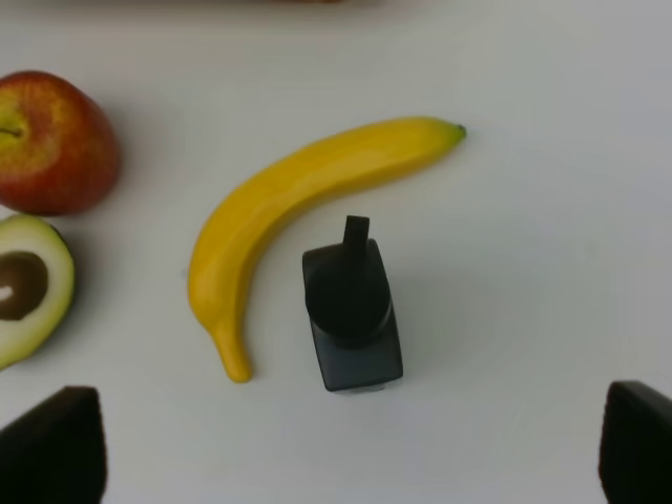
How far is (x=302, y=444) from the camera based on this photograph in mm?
357

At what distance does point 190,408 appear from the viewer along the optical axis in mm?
365

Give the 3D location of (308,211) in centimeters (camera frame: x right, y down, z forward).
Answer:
(-1.9, -2.6, 39.3)

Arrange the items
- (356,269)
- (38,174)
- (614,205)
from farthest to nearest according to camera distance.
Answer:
(614,205) > (38,174) > (356,269)

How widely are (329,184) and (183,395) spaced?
14.7cm

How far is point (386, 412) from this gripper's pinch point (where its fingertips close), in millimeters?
248

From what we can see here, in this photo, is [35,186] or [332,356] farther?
[35,186]

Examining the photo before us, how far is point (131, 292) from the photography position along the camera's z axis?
1.262 ft

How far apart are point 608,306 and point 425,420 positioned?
12.4 centimetres

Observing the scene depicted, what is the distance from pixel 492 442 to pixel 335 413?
0.088 meters

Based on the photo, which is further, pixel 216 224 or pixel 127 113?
pixel 127 113

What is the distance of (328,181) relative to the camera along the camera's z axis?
0.368 metres

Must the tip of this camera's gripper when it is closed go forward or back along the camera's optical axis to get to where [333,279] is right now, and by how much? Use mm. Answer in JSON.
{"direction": "forward", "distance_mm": 120}

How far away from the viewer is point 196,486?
35.3 centimetres

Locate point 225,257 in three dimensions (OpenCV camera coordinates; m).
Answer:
(-0.062, 0.002, 0.351)

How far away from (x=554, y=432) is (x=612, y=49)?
245 millimetres

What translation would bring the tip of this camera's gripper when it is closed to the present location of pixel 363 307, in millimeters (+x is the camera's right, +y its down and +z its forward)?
(7, -10, 116)

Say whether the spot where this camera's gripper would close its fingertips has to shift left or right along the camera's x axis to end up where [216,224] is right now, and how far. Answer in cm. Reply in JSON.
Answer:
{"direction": "left", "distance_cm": 7.1}

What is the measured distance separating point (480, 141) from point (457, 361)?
0.456ft

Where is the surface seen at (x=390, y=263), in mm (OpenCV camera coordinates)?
(31, 5, 383)

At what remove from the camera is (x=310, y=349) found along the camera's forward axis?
1.217 feet

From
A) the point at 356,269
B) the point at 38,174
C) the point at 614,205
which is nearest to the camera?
the point at 356,269

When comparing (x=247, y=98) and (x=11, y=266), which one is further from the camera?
(x=247, y=98)

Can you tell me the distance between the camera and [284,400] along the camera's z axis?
0.364 metres

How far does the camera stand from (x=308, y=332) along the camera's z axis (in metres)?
0.374

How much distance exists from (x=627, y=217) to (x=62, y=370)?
344mm

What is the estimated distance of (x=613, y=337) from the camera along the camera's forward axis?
366 millimetres
